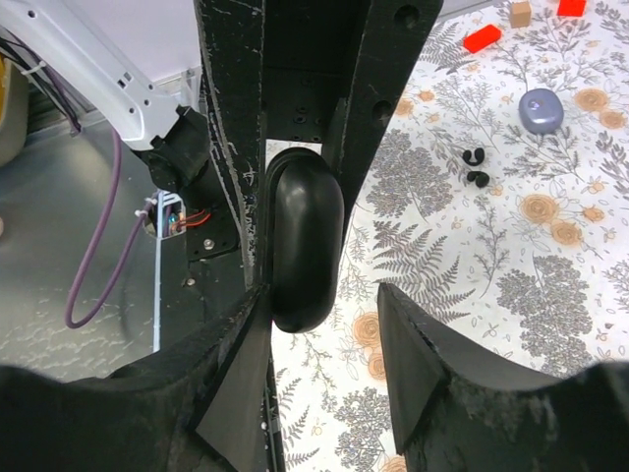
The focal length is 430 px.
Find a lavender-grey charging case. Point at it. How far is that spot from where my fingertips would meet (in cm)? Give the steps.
Where the fingertips would meet: at (325, 293), depth ≈ 14.9 cm
Lavender-grey charging case: at (540, 110), depth ≈ 52.2 cm
Forward = object depth - fingertip depth = 52.2 - 14.9 = 37.3 cm
Right of the fingertips ≈ 26.4 cm
Down from the fingertips ≈ -17.9 cm
Distance = sqrt(forward^2 + right^2 + down^2) = sqrt(37.3^2 + 26.4^2 + (-17.9)^2) = 49.1 cm
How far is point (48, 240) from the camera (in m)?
0.646
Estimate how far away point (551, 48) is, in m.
0.600
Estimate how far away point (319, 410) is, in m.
0.434
